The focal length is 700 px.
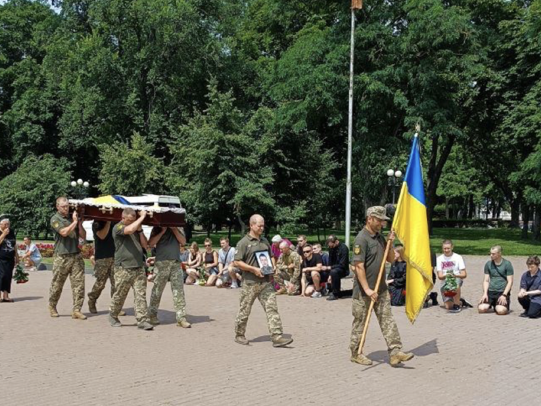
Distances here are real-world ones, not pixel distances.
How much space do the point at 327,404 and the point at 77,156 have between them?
47119 millimetres

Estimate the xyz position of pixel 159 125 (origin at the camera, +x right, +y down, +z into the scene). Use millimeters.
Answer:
(-6777, -4728, 42641)

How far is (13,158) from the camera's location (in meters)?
54.6

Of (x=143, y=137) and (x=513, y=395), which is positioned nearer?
(x=513, y=395)

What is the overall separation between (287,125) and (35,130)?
2330 cm

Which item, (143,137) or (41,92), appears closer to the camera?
(143,137)

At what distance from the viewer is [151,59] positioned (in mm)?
42037

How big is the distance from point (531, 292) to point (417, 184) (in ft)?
15.0

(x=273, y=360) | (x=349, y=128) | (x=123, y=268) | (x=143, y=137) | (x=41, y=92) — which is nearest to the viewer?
(x=273, y=360)

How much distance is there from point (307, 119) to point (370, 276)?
24529 mm

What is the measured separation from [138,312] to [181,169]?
26.2 metres

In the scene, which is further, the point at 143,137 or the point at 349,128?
the point at 143,137

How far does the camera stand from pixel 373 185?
126ft

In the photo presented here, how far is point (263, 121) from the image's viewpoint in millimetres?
35124

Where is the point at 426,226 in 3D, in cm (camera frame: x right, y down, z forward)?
(214, 32, 981)

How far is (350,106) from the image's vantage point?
90.7 ft

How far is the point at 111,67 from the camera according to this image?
135 feet

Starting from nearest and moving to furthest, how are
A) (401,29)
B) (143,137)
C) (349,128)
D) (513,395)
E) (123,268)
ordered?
(513,395), (123,268), (349,128), (401,29), (143,137)

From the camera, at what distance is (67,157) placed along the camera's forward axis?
167ft

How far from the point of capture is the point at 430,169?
45.6 meters

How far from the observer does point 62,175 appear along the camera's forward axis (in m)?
44.7

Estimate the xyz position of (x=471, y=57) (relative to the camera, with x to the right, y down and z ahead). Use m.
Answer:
(8.85, -6.43, 31.87)

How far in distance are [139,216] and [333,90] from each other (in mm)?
21678
